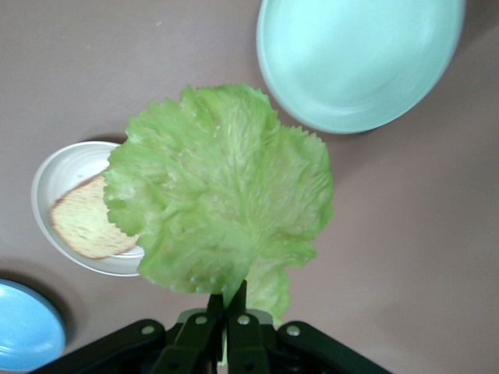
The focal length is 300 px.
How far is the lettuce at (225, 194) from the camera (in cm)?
14.0
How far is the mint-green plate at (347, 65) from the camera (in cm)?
31.1
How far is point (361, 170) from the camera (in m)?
0.384
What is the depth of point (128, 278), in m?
0.469
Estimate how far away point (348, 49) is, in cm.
32.4
